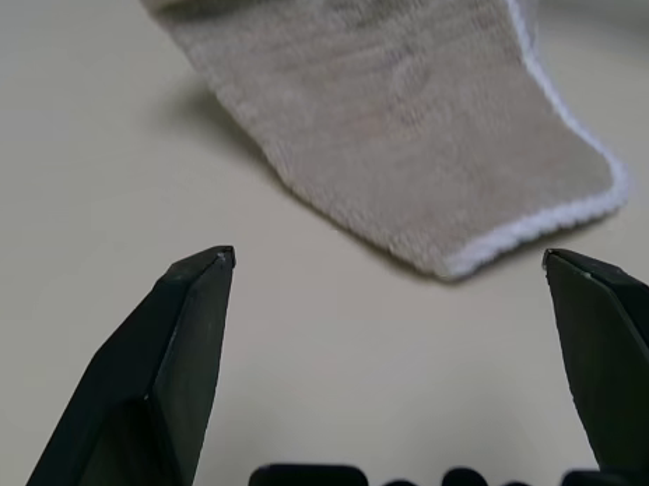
Depth estimate for point (315, 215), please. I need it in cm.
Answer: 29
Distance of point (90, 323) relative to point (648, 458)? I need it in cm.
Answer: 24
From the camera, how far is point (648, 458)? I need it in cm.
Answer: 8
In this image, which is closer: point (90, 323) or point (434, 391)?
Answer: point (434, 391)
Find the distance between point (7, 404) and the camera. I need it in cm.
Answer: 24
Tell me how far into the scene point (403, 31) sits, measured from the camera. I need it in cm.
Answer: 31
